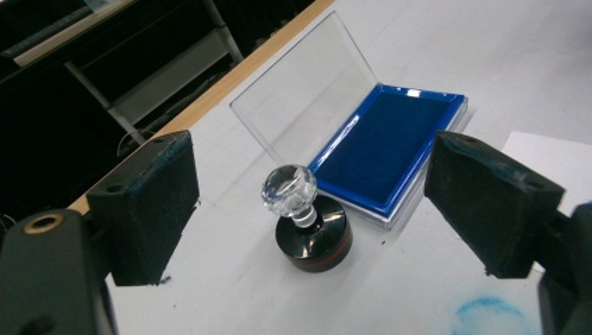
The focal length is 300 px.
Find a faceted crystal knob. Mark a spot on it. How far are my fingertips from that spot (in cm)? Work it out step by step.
Where the fingertips would meet: at (309, 154), depth ~ 10.8 cm
Faceted crystal knob: at (288, 191), depth ~ 17.5 cm
Ahead = object depth - fingertip depth = 17.5 - 10.8 = 6.7 cm
Right of the fingertips ~ -0.9 cm
Down from the fingertips ~ 1.8 cm
Distance = sqrt(ahead**2 + right**2 + down**2) = sqrt(6.7**2 + (-0.9)**2 + 1.8**2) = 7.0 cm
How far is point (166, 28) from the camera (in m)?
1.532
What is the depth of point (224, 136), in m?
0.372
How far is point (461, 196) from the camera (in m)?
0.088
